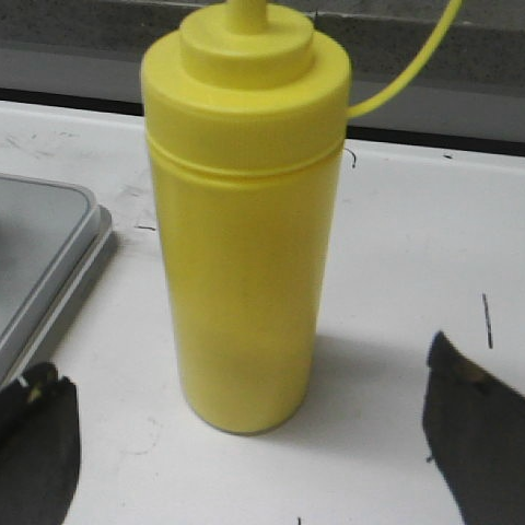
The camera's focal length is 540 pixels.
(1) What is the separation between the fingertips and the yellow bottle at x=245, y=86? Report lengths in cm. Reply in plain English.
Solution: Looks like 7.9 centimeters.
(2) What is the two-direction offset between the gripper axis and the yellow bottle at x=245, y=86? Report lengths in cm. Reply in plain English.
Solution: Go 0.1 centimeters left and 6.1 centimeters up.
